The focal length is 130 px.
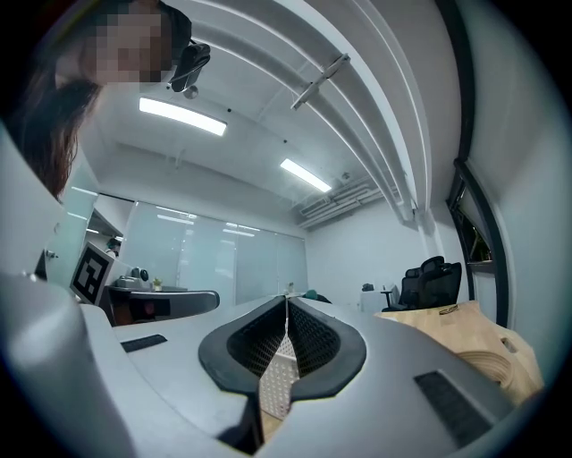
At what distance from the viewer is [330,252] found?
12.151 feet

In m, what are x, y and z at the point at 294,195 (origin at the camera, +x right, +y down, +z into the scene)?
(0.183, -1.029, 3.771)

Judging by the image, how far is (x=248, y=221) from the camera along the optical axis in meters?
3.222

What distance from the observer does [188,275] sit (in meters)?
2.091

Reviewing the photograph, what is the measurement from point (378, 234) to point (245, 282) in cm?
320.4

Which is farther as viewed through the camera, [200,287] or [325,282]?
[325,282]

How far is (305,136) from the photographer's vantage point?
2058 millimetres

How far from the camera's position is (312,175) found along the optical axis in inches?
90.12

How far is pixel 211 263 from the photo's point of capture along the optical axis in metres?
2.438

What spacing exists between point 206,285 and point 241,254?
3.255 ft

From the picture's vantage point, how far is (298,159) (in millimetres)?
2623

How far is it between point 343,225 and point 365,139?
87.51 inches

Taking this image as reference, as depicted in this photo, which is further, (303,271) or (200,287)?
(303,271)

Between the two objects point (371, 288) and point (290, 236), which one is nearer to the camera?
point (371, 288)

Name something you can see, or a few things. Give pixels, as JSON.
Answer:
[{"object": "basket wall", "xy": [277, 380]}]

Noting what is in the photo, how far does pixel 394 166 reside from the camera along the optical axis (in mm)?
1025

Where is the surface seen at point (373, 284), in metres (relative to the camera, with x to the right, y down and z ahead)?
(1.922, 1.185, 2.655)

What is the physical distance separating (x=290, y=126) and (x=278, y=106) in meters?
0.379
